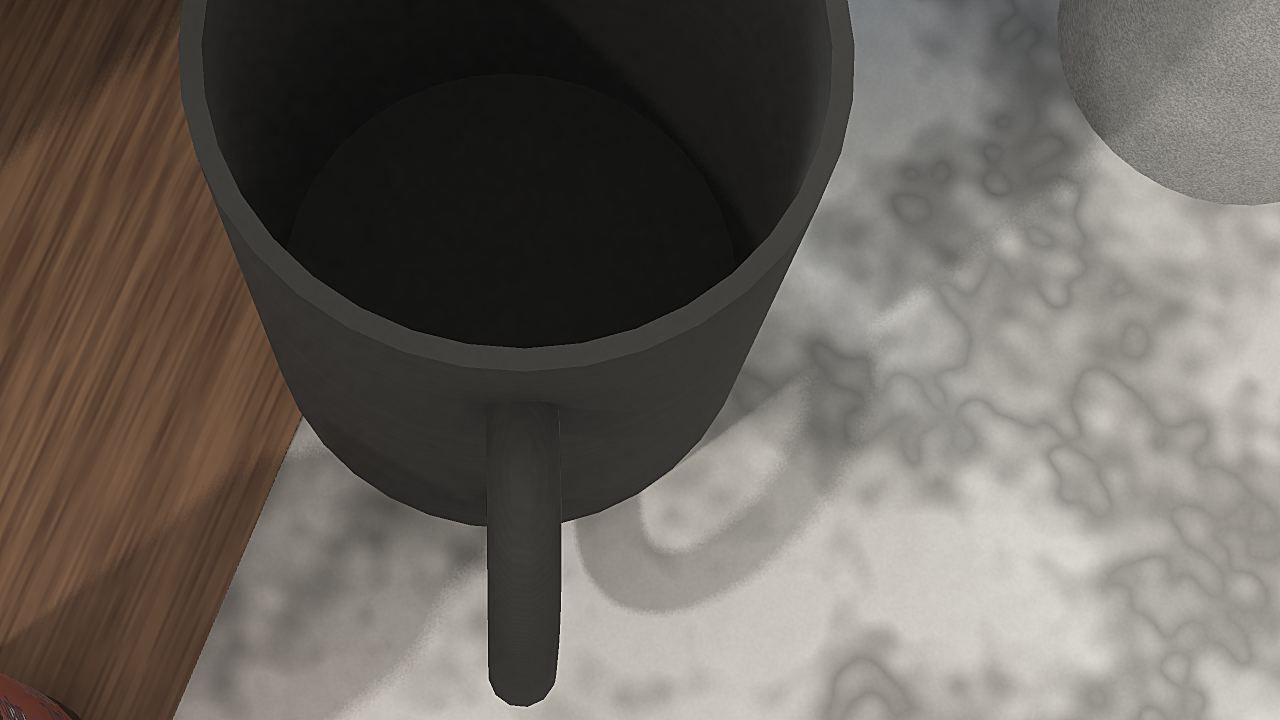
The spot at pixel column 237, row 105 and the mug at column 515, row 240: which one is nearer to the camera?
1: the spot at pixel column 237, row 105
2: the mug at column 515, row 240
1
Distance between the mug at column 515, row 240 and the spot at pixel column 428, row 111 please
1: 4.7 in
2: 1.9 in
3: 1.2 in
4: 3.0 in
3
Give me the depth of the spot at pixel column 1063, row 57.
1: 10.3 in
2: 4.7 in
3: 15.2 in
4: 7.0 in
3
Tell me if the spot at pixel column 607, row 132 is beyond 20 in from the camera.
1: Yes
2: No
2
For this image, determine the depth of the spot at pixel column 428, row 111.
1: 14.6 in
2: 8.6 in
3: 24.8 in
1
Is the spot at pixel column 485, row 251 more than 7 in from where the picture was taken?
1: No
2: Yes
2
